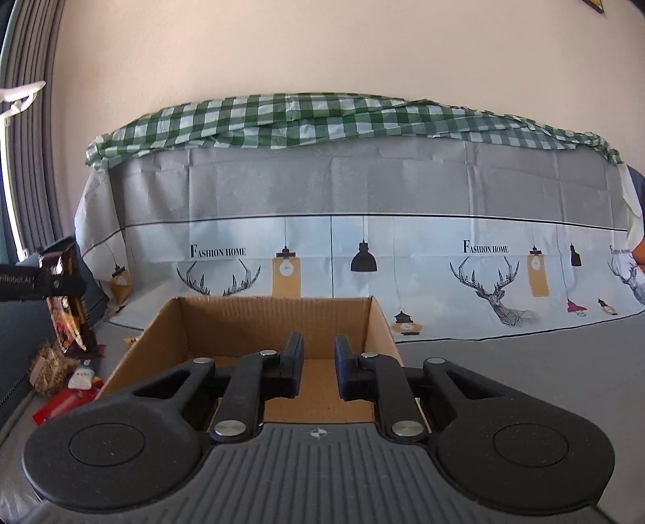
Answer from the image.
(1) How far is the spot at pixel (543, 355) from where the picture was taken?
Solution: ~41.7 cm
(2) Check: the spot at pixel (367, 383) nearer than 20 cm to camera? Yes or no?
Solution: yes
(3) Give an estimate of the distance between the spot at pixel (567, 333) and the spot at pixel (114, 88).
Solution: ~136.9 cm
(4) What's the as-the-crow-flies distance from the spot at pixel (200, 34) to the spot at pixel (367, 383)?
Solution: ~95.0 cm
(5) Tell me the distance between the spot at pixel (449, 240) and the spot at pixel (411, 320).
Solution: ~21.1 cm
